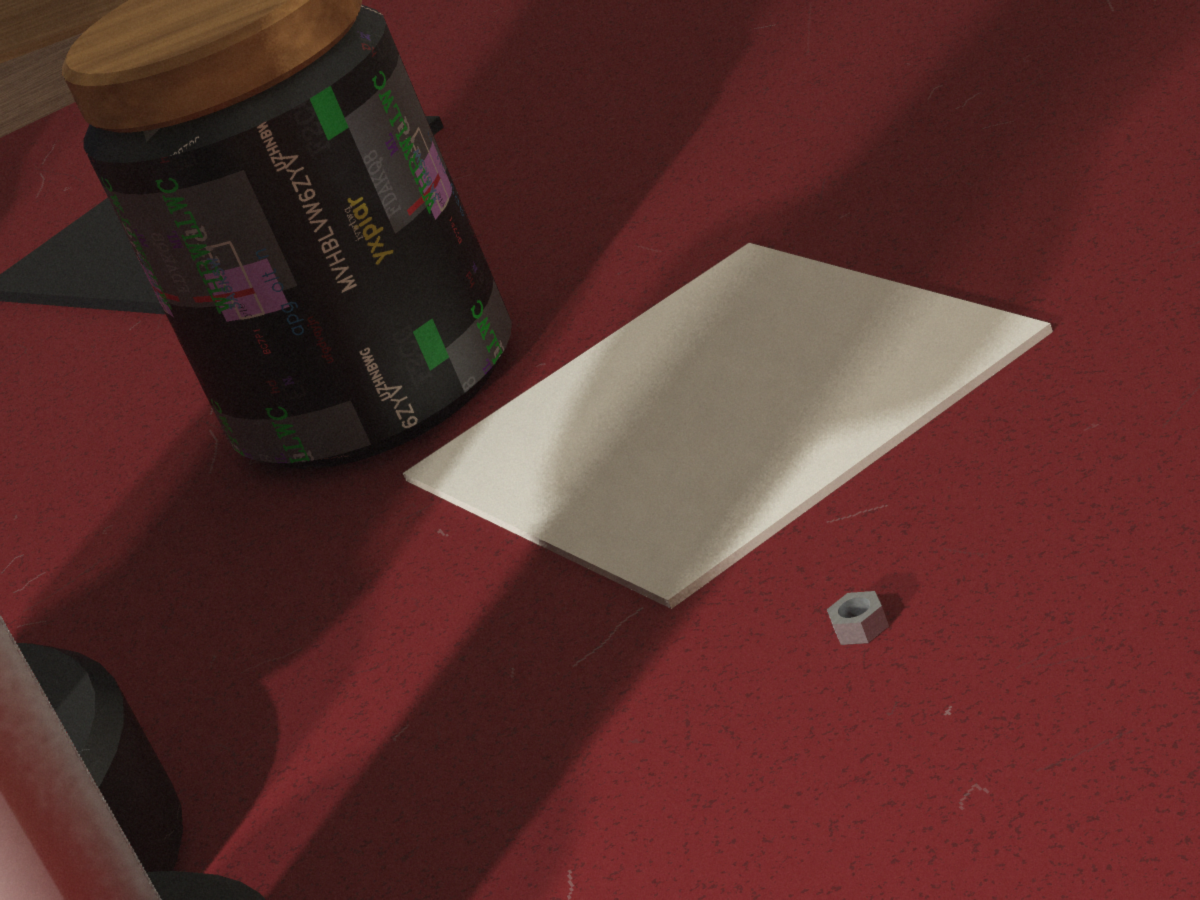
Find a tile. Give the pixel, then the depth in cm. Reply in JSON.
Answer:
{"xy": [721, 416], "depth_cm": 56.0}

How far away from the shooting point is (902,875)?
412mm

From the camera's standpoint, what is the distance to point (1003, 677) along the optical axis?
1.469 ft

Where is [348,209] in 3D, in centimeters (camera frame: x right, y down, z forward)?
(-5.7, -5.5, 57.8)

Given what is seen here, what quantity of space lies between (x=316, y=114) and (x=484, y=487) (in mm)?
92

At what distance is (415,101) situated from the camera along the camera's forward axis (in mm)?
600

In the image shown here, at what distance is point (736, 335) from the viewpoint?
591mm

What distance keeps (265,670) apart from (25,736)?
6.82 inches

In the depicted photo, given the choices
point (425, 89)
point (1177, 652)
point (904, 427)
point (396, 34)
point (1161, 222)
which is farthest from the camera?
point (396, 34)

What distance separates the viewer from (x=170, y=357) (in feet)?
2.317

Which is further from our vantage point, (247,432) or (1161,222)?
(247,432)

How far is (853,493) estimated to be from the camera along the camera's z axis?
1.699 feet

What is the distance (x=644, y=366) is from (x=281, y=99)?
0.104m

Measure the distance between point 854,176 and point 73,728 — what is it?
26.8 centimetres

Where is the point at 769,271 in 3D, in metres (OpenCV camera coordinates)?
(0.041, -0.043, 0.614)

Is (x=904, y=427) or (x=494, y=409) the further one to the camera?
(x=494, y=409)

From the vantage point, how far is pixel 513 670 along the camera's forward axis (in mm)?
506

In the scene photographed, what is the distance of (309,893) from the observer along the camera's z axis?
0.466 metres
